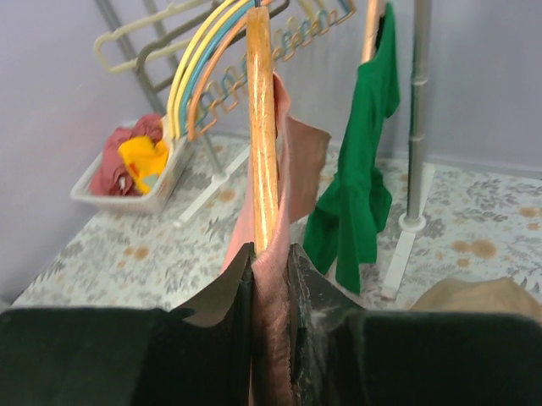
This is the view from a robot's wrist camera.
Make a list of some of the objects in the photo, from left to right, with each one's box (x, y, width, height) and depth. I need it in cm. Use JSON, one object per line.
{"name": "white basket", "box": [70, 137, 124, 77], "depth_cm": 85.1}
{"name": "clothes rack", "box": [114, 0, 320, 299], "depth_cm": 51.9}
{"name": "yellow cloth", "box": [118, 135, 51, 60], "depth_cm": 88.9}
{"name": "red cloth", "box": [132, 113, 31, 31], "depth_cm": 98.9}
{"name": "green cloth", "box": [303, 3, 97, 291], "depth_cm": 45.1}
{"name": "beige cloth", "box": [411, 277, 131, 46], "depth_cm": 42.3}

